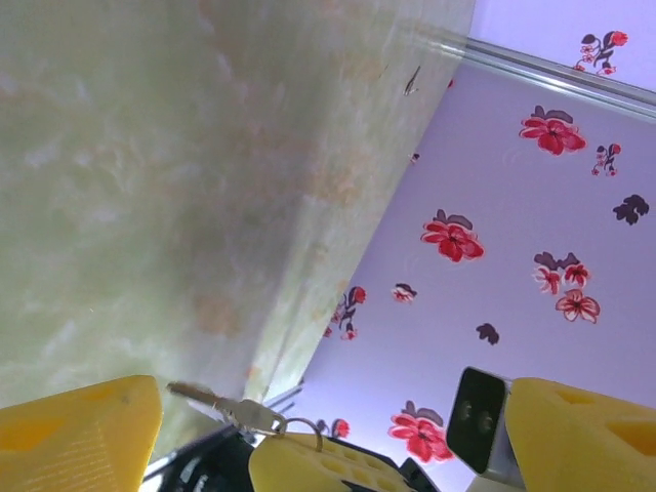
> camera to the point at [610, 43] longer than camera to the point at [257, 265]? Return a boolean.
True
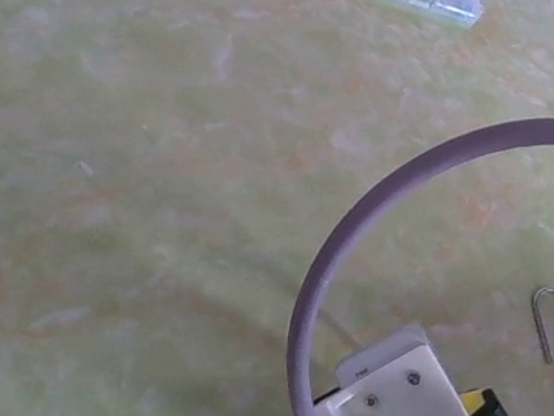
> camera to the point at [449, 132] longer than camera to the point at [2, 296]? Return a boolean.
True
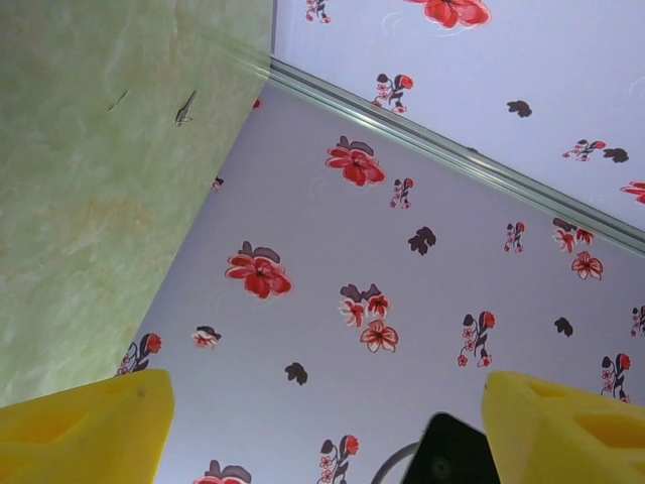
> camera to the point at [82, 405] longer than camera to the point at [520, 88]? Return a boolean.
False
